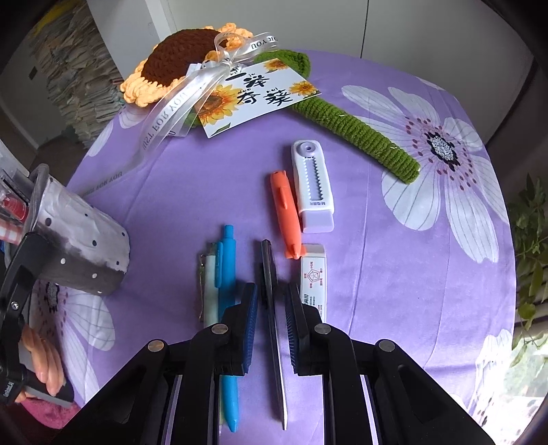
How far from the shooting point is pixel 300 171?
14.3cm

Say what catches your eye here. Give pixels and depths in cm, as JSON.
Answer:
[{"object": "thin dark metal ruler", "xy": [272, 308], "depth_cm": 12.1}, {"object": "eraser", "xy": [312, 277], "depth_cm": 12.0}, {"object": "blue pen", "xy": [224, 270], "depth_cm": 12.5}, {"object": "white correction tape", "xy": [312, 187], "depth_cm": 14.0}, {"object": "orange pen", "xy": [286, 214], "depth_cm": 13.2}, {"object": "pale green pen", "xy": [210, 288], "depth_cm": 12.2}]

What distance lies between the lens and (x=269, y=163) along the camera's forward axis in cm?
16.5

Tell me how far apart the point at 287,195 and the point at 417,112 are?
223 millimetres

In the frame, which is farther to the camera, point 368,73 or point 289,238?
point 368,73

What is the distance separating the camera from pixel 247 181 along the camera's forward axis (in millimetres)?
160

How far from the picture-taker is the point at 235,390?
0.100m

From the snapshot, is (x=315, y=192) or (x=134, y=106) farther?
(x=134, y=106)

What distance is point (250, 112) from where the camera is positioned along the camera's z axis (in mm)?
156

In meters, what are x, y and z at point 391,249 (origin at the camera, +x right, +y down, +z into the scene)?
(0.084, 0.011, 0.132)

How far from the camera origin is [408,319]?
0.112 m

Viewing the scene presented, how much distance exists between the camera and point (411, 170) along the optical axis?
5.33 inches

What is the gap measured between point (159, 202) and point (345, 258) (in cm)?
15.3

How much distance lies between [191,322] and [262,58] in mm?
275

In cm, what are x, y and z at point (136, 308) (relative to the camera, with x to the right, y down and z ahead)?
(-10.2, 5.6, 12.8)

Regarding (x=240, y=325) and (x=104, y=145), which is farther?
(x=104, y=145)

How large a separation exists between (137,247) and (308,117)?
0.187 m

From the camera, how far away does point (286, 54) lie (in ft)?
0.655
